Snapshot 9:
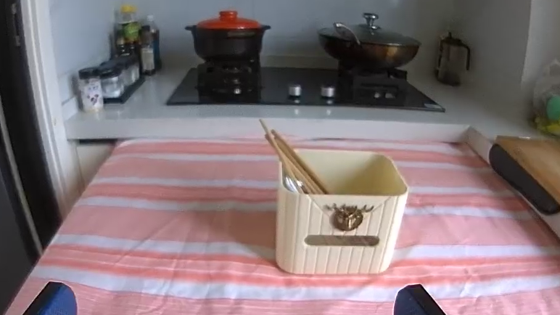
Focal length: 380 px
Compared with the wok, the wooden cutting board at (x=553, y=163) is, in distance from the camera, closer.
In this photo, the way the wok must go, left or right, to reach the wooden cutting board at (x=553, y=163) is right.
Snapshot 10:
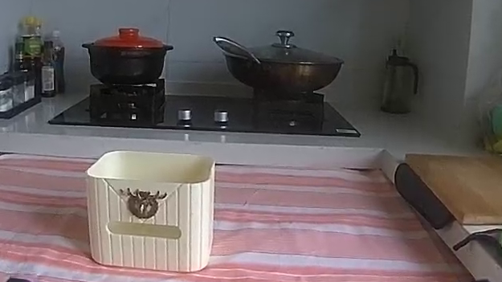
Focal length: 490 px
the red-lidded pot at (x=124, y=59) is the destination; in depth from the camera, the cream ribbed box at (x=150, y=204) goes farther
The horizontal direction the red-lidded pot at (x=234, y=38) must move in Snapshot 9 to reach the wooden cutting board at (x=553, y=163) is right.
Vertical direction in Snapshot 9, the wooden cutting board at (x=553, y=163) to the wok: up.
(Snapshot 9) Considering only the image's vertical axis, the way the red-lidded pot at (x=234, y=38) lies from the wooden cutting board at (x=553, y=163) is up.
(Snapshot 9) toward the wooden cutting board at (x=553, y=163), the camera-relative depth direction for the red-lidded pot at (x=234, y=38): closer
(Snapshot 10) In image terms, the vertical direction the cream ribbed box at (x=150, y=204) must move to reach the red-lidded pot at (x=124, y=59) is up.
